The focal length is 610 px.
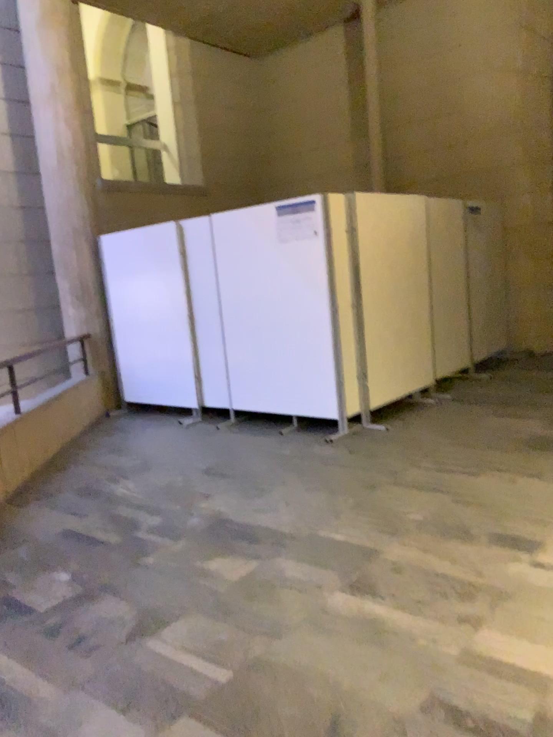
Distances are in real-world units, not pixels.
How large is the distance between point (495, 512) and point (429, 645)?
1319 mm

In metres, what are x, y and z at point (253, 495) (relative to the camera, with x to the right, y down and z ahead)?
(-0.14, 0.87, 3.95)

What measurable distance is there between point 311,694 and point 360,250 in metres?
3.57

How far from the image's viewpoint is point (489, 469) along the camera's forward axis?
4023mm

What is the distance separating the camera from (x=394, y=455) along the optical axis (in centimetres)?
452

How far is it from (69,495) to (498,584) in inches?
114

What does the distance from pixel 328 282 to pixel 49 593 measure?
298 cm

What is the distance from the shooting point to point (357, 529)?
129 inches

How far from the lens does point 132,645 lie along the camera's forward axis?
240cm

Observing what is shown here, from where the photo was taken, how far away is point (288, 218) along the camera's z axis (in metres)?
4.98

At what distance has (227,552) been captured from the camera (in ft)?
10.3

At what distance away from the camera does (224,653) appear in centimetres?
228

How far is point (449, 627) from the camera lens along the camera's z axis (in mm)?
2297

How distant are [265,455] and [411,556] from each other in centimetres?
203

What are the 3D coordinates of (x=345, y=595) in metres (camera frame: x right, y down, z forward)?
(0.30, 1.00, 2.60)

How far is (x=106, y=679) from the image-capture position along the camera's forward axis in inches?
86.1

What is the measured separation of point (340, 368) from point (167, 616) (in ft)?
8.94

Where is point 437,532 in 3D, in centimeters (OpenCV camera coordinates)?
(83, 88, 315)
